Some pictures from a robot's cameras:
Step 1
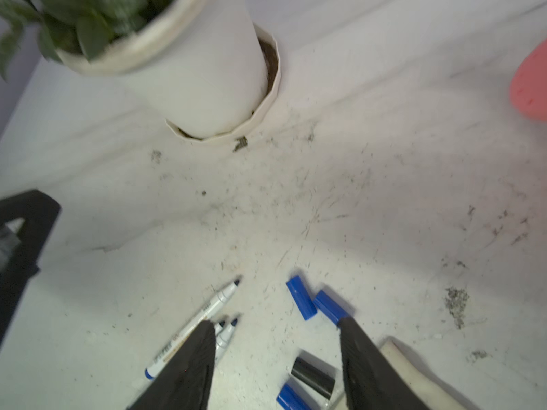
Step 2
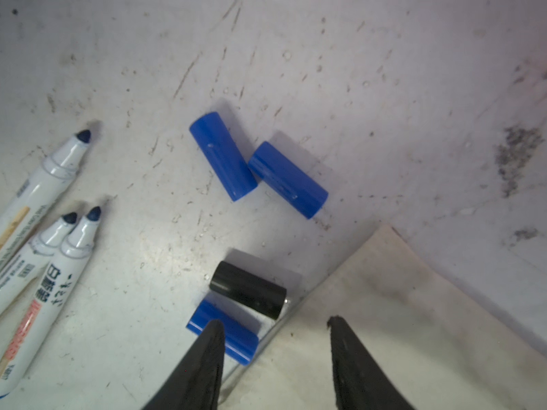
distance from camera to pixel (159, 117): 10 centimetres
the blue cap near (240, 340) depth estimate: 11 centimetres
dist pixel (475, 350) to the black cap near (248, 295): 10 centimetres
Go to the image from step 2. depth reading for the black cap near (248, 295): 10 centimetres
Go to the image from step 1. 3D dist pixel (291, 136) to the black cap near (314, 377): 21 centimetres
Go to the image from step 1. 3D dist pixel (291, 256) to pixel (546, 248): 19 centimetres
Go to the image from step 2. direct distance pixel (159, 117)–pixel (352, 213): 10 centimetres
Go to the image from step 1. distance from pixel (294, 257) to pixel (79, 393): 28 centimetres
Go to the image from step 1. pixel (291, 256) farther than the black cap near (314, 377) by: 4 centimetres
